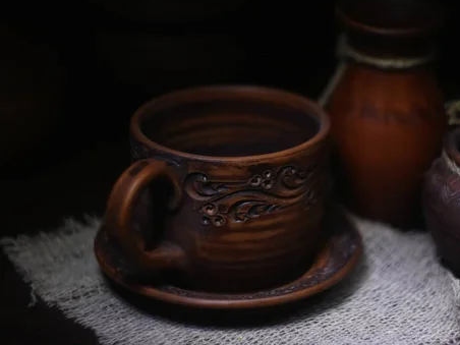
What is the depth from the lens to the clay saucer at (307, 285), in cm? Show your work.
Opposite edges: (100, 268), (363, 248)
Actual size parallel to the image plane ~ 19.9 cm
Apparent size = sqrt((363 - 100)**2 + (268 - 248)**2) = 264 px
Focal length ~ 860 px
Distance = focal length * actual size / apparent size = 860 * 19.9 / 264 = 64.8 cm
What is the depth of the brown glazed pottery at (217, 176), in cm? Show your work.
Opposite edges: (107, 200), (328, 198)
Actual size parallel to the image plane ~ 16.0 cm
Apparent size = sqrt((328 - 107)**2 + (200 - 198)**2) = 221 px
Distance = focal length * actual size / apparent size = 860 * 16.0 / 221 = 62.3 cm
